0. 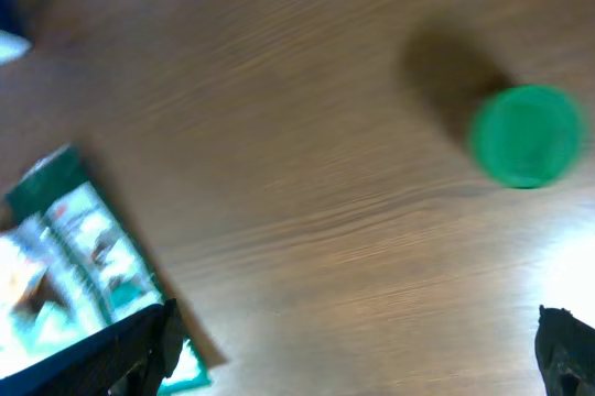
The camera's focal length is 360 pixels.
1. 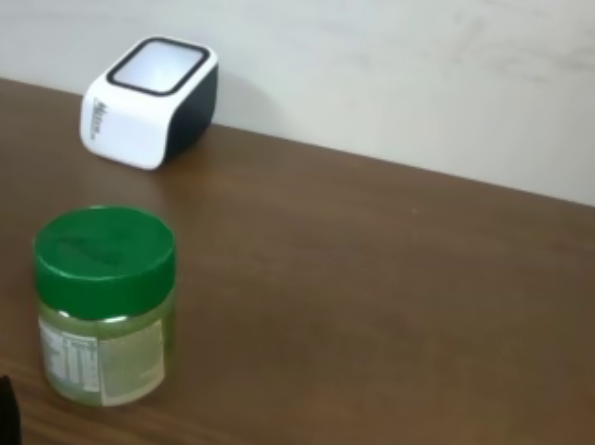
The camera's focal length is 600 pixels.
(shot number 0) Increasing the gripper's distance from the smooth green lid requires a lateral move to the left.
